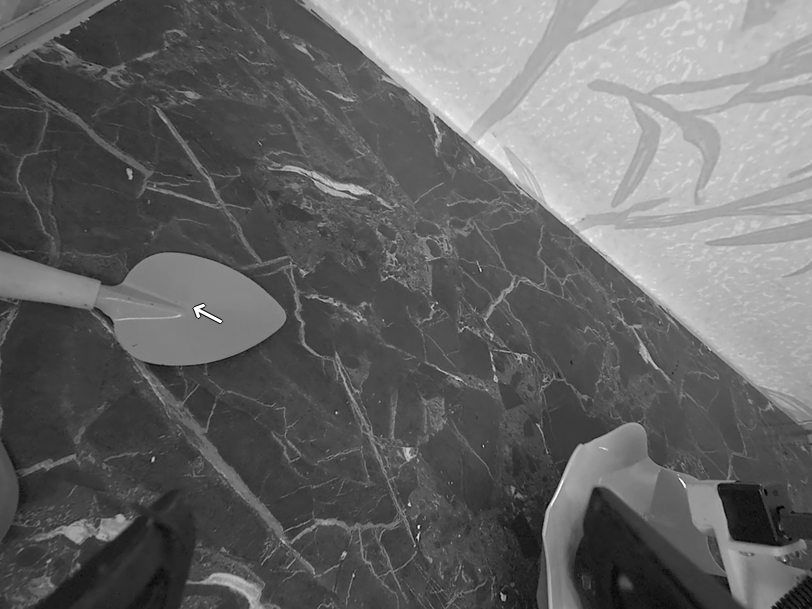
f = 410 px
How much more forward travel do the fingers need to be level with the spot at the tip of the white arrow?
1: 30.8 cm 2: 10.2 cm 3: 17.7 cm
3

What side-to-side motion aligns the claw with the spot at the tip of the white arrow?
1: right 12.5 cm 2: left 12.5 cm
2

